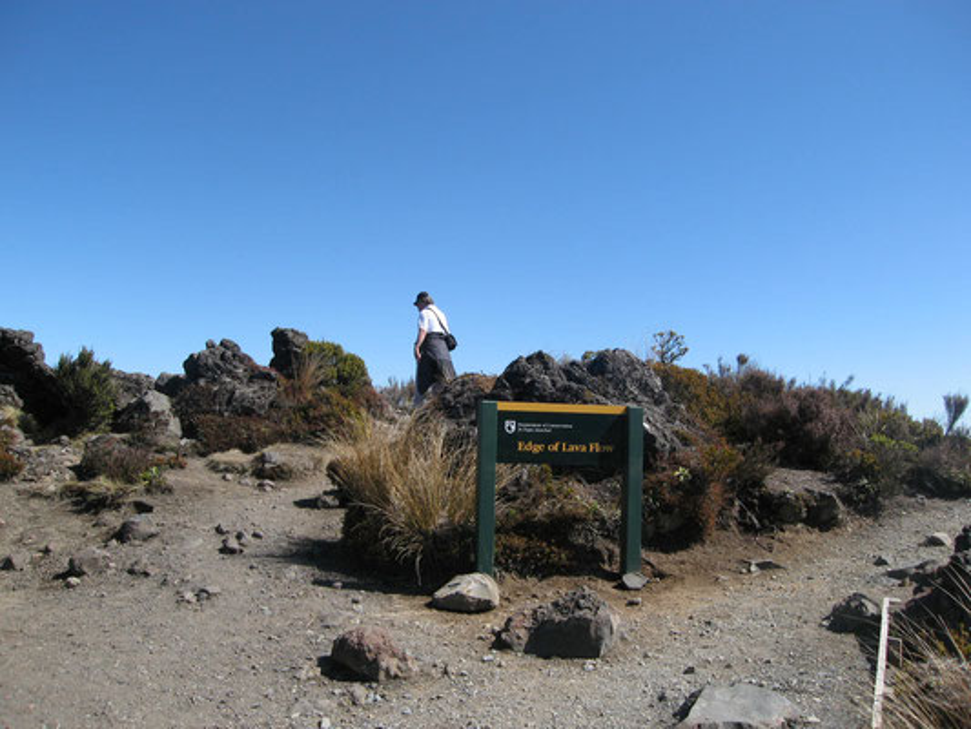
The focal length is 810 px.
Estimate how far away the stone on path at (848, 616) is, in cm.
553.1
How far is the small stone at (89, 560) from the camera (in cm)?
697.3
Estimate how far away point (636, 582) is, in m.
6.818
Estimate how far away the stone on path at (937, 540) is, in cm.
803.1
